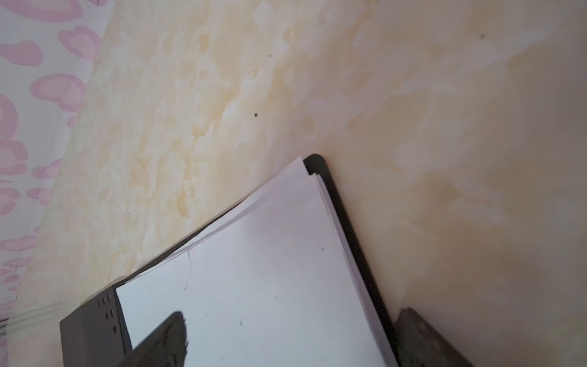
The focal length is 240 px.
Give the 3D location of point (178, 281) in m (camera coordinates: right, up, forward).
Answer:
(-0.086, -0.069, 0.176)

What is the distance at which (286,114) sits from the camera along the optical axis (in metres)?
0.131

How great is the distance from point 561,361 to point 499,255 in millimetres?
32

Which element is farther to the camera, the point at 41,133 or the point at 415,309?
the point at 41,133

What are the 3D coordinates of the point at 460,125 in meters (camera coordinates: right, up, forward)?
(0.061, 0.020, 0.088)

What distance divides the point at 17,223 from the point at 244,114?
0.597m

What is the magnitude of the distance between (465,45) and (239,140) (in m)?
0.117

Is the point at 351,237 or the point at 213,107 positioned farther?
the point at 213,107

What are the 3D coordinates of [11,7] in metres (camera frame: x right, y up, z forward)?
(-0.292, 0.170, 0.247)

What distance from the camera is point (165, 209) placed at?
197 mm

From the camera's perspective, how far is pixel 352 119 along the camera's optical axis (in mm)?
110

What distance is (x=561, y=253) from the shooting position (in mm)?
73

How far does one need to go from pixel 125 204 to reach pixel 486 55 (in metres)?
0.289

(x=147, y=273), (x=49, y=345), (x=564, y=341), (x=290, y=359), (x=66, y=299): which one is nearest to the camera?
(x=564, y=341)

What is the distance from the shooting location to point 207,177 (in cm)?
16.7

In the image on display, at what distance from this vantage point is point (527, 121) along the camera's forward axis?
0.078 metres

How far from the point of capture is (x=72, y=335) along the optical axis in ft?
1.043

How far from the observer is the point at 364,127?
0.107m

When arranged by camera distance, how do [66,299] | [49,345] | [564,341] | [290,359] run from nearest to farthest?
[564,341], [290,359], [66,299], [49,345]

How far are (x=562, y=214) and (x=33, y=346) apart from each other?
753 millimetres

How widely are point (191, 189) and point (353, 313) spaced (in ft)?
0.442

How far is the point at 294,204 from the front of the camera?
121 mm

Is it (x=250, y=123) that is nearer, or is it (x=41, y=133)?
(x=250, y=123)
